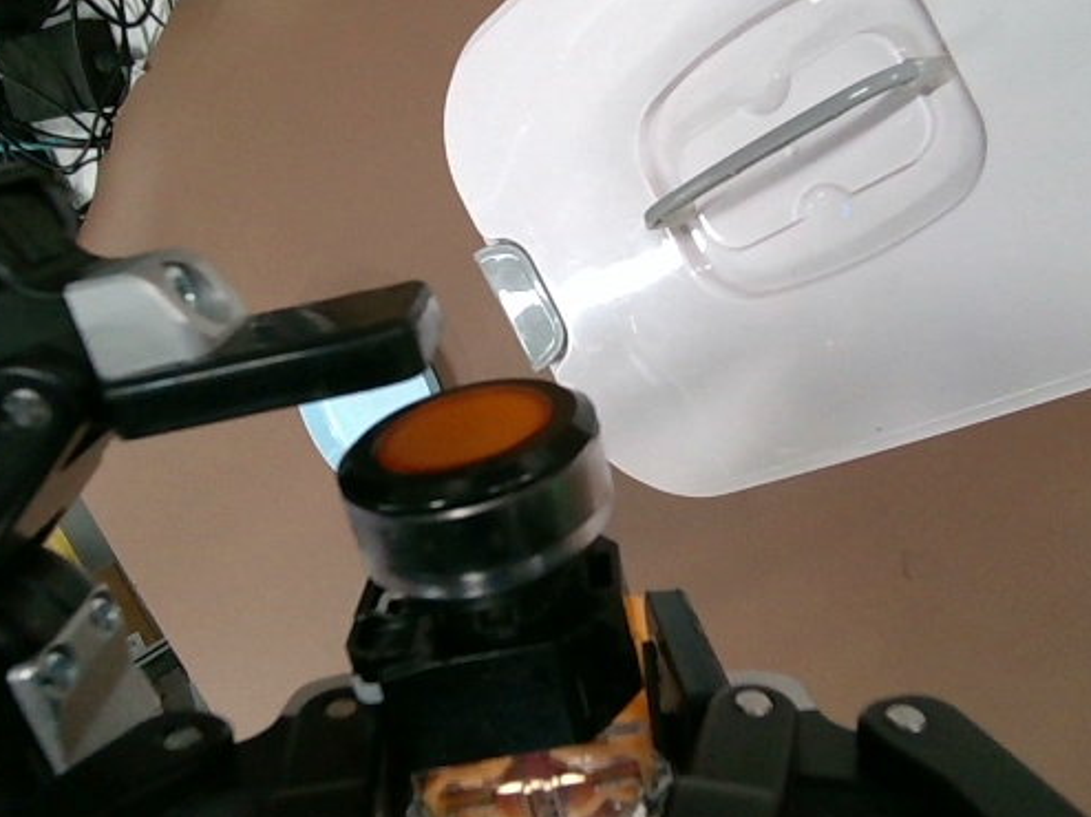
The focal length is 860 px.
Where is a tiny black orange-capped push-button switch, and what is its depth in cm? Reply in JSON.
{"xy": [467, 489], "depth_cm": 10.5}
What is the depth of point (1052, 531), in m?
0.456
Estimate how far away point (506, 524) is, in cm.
10.5
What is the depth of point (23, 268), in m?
0.154
